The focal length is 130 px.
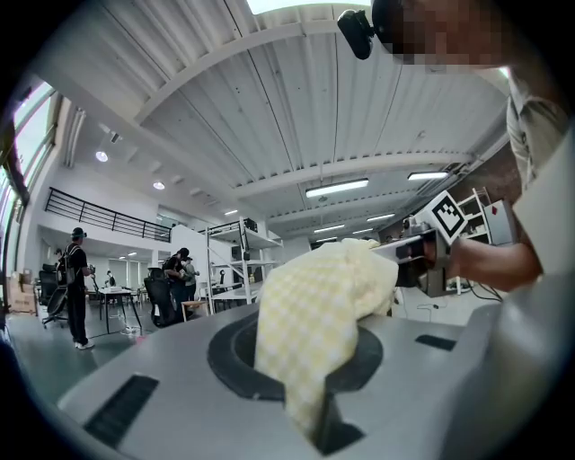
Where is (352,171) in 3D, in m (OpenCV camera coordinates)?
(1.119, -1.036, 2.149)

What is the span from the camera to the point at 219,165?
74.00 inches

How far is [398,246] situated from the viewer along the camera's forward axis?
7.07 inches

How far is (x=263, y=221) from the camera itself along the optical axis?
375.3 centimetres

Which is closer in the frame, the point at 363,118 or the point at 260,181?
the point at 363,118

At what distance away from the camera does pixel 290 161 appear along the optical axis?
206.9 centimetres

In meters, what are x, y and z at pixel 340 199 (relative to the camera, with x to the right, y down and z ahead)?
(1.540, -0.891, 3.825)

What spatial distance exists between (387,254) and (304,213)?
403.6 cm

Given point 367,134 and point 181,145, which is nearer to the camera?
point 181,145

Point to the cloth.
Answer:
(315, 314)

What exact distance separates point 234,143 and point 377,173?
2.95 m

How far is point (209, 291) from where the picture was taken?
1554 mm

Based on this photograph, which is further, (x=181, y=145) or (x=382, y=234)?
(x=382, y=234)

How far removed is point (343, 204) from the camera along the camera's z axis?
3.97 m

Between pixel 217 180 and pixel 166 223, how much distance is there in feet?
21.93

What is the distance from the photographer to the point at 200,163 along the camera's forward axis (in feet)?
5.46

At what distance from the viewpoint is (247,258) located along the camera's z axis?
1.58 meters

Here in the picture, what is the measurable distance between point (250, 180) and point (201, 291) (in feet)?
15.52
